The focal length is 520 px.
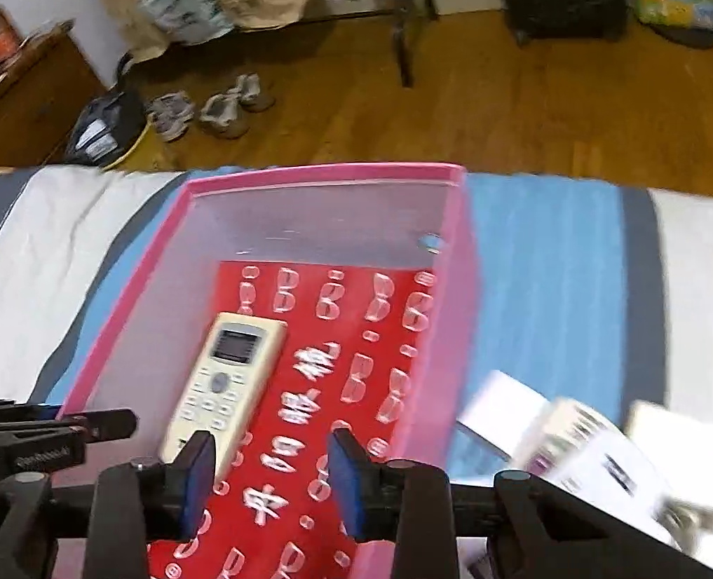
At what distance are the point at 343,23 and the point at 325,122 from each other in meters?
0.569

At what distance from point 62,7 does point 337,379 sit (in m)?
1.654

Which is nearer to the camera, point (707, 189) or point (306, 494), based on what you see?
point (306, 494)

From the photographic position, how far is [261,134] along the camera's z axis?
133.9cm

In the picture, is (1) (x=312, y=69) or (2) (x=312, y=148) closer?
(2) (x=312, y=148)

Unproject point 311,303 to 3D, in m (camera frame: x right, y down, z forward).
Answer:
(-0.033, 0.010, 0.383)

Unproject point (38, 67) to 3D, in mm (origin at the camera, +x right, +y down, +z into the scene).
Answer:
(-710, -537, 968)

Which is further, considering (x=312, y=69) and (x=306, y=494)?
(x=312, y=69)

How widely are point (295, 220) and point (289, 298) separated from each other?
6.0cm

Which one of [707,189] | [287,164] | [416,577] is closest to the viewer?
[416,577]

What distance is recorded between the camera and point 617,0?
1127 millimetres

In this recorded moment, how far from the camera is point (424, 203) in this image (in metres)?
0.323

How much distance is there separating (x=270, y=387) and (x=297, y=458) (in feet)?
0.193

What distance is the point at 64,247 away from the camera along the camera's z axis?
561mm

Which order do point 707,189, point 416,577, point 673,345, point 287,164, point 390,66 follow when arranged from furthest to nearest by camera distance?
1. point 390,66
2. point 287,164
3. point 707,189
4. point 673,345
5. point 416,577

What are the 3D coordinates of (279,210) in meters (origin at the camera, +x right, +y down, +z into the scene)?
(-0.054, -0.057, 0.367)

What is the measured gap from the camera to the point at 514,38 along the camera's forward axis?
1.331 meters

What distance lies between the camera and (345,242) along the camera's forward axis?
1.241 feet

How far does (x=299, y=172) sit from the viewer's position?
0.333 m

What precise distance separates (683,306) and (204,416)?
0.345 m

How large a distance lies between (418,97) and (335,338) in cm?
106.6

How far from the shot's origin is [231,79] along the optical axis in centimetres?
156.2

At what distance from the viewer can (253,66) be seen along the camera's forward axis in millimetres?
1583
